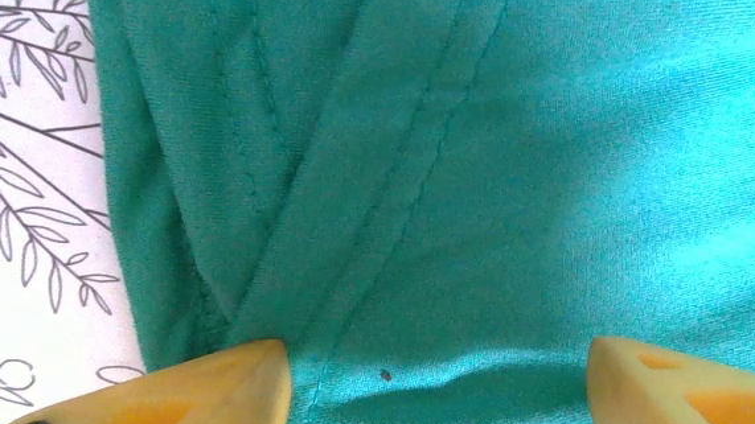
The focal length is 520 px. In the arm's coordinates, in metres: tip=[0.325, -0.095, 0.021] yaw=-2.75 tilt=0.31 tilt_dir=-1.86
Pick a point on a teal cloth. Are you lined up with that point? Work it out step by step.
Teal cloth: at (451, 120)
Spot straight below the gripper: (435, 358)
Gap right in the picture: about 0.004 m
Gap up in the picture: about 0.044 m
Picture right, in the arm's axes = (cos(yaw), sin(yaw)) = (cos(-2.75), sin(-2.75)) = (-0.924, -0.382)
Picture up, in the arm's axes = (-sin(yaw), cos(yaw)) = (0.382, -0.924)
Move = gap right * picture right + gap up * picture up = 0.004 * (-0.924, -0.382) + 0.044 * (0.382, -0.924) = (0.013, -0.042) m
New position = tip + move = (0.325, -0.095) + (0.013, -0.042) = (0.338, -0.137) m
Distance to move = sqrt(0.013^2 + (-0.042)^2) = 0.044 m
Lined up (within 0.02 m)? 0.044 >= 0.02, so no
